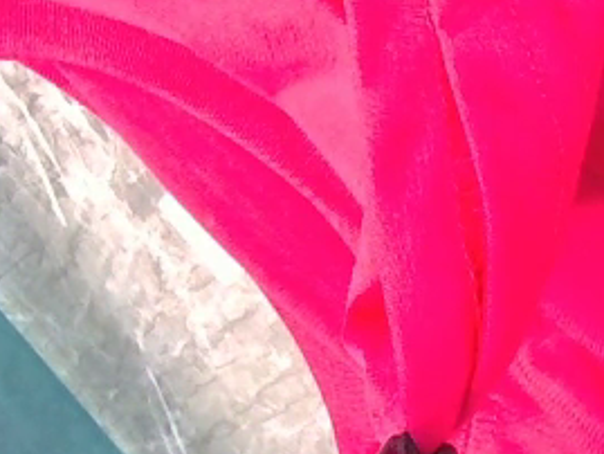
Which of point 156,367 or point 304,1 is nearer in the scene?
point 304,1

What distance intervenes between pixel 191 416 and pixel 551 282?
13.1 centimetres

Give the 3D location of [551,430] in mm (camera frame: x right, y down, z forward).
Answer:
(62, 51, 210)

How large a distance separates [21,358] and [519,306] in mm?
196

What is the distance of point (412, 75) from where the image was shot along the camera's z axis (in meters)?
0.152

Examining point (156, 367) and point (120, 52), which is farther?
point (156, 367)

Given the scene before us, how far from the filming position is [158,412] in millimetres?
282

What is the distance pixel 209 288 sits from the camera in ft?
0.812

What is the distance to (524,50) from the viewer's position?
14.7 cm

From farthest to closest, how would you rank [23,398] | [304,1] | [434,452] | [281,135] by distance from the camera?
[23,398] → [281,135] → [304,1] → [434,452]

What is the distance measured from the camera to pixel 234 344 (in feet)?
0.831

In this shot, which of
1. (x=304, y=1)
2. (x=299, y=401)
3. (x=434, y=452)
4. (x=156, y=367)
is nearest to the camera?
(x=434, y=452)

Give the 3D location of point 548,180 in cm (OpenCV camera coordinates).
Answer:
(4.3, -0.8, 15.1)

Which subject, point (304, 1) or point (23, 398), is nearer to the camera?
point (304, 1)

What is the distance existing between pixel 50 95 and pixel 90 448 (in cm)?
12.4

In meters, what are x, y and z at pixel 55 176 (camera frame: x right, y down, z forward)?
(-0.065, -0.012, 0.255)

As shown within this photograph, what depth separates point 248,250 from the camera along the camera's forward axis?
0.223m

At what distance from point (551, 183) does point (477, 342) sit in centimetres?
3.1

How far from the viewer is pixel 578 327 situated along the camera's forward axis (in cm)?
19.5

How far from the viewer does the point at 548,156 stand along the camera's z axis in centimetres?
15.0

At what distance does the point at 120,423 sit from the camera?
11.52 inches

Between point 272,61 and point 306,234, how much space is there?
48 millimetres

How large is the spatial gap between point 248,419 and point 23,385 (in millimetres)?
86
